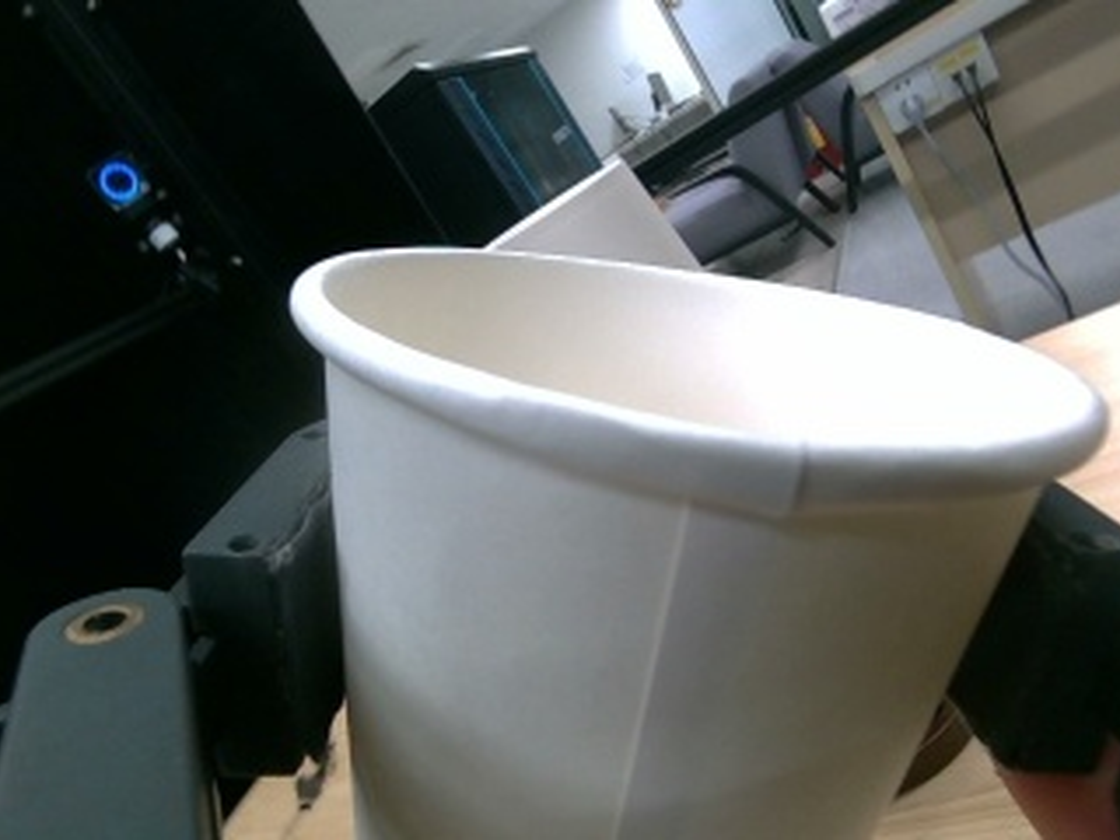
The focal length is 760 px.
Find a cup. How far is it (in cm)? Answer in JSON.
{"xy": [666, 561], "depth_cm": 4.9}
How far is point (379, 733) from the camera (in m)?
0.072
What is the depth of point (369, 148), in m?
1.204
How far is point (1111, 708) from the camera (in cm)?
7.0
